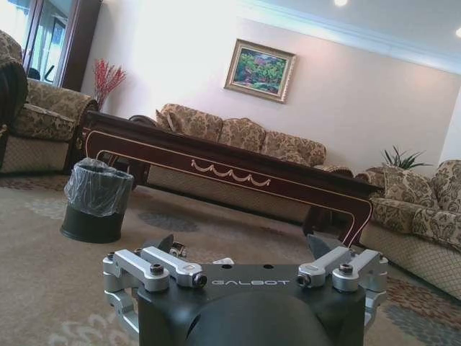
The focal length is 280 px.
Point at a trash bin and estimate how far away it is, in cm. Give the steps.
Pixel: (96, 190)
Opposite edges: (66, 195), (125, 208)
Span in the image = √((125 − 66)² + (208 − 195)²) = 60 px
Real span ≈ 21.8 cm
Depth = focal length × real span / span in the image = 280 × 21.8 / 60 = 101.7 cm
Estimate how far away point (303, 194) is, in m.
1.581
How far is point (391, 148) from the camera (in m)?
3.616
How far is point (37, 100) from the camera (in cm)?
210.0
